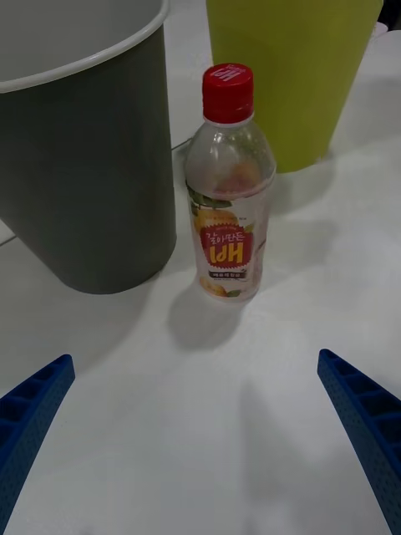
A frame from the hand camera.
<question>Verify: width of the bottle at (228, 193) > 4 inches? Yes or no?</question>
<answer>no</answer>
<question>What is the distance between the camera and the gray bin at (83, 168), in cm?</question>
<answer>21.9 centimetres</answer>
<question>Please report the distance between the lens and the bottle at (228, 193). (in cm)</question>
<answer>21.8 centimetres</answer>
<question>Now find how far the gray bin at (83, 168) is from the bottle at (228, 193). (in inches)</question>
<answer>3.9 inches</answer>
